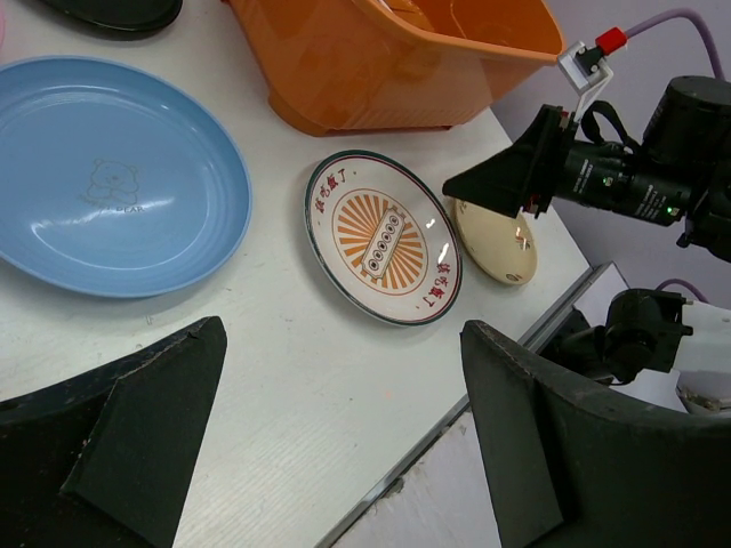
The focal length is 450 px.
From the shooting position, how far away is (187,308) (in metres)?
0.338

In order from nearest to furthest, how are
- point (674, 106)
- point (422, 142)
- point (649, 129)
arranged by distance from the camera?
point (674, 106), point (649, 129), point (422, 142)

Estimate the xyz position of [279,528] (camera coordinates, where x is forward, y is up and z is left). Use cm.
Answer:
(31.6, -17.7, 5.5)

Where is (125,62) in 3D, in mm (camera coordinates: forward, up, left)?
(388, 189, 203)

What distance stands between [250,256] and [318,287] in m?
0.068

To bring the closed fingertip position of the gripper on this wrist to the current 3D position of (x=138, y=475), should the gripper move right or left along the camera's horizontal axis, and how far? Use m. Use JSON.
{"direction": "left", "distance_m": 0.041}

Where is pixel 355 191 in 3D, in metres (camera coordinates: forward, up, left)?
(0.486, 0.094, 0.001)

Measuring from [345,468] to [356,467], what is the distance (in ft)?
0.037

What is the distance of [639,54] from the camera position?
642mm

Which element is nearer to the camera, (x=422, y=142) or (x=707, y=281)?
(x=422, y=142)

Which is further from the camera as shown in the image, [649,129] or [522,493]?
[649,129]

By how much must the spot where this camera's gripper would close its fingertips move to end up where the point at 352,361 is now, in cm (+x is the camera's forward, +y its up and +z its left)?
(25.4, -5.8, -0.1)

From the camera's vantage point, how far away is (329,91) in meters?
0.419

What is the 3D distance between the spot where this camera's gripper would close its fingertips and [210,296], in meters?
0.230

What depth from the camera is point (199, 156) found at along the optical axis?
38.8cm

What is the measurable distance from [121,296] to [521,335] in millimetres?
451

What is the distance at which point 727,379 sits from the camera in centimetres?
72.1

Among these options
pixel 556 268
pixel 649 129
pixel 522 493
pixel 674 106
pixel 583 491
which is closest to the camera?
pixel 583 491

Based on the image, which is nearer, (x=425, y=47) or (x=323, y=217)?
(x=425, y=47)

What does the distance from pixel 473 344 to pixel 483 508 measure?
36.1cm

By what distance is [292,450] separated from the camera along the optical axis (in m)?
0.343

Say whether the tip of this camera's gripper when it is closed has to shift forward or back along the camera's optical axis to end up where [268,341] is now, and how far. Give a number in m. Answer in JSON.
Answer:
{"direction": "forward", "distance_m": 0.216}

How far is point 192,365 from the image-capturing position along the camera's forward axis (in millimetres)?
123

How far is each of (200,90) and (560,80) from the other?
1.895 feet

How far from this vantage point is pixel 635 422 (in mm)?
61

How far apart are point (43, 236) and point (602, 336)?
0.550m

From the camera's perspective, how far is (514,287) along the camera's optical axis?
58.9 cm
